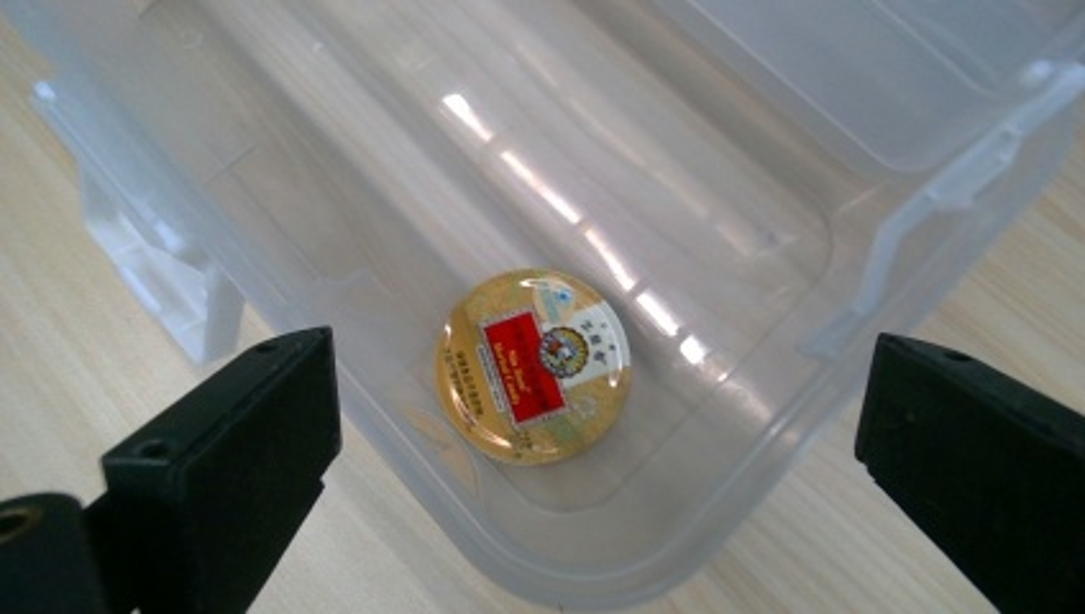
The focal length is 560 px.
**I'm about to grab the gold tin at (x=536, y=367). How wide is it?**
Probably around 6.8 cm.

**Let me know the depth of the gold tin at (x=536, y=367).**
Approximately 19.7 cm.

